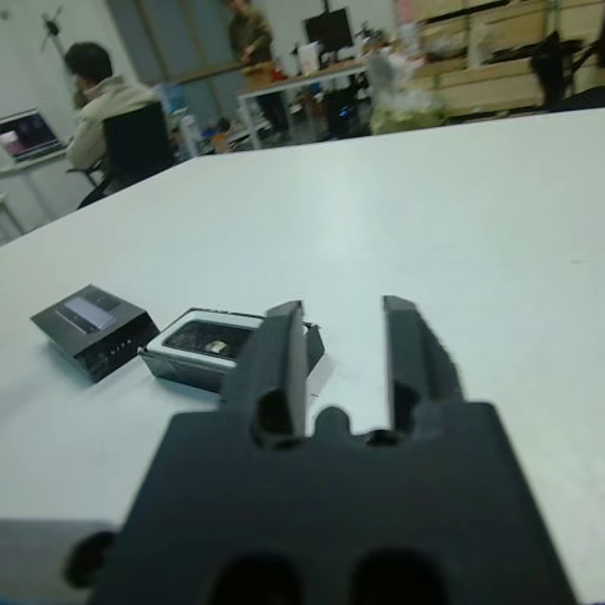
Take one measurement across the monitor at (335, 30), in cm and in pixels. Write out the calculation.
Real span ≈ 38.3 cm
Edges: (308, 37), (350, 27)
Span in the image = sqrt((350 - 308)^2 + (37 - 27)^2) = 43 px
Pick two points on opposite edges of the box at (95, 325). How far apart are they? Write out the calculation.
Real span ≈ 5.8 cm
Edges: (64, 355), (123, 300)
Span in the image = sqrt((123 - 64)^2 + (355 - 300)^2) = 81 px
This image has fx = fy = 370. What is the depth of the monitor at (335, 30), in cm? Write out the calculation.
Depth = focal length * real span / span in the image = 370 * 38.3 / 43 = 329.6 cm
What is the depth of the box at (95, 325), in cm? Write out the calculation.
Depth = focal length * real span / span in the image = 370 * 5.8 / 81 = 26.5 cm
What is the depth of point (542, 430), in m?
0.157
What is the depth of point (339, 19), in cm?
310.4
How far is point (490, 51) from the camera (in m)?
2.187
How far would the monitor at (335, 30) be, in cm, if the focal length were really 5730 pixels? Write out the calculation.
Depth = focal length * real span / span in the image = 5730 * 38.3 / 43 = 5103.7 cm
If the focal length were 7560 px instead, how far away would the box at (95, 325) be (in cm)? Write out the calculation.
Depth = focal length * real span / span in the image = 7560 * 5.8 / 81 = 541.3 cm
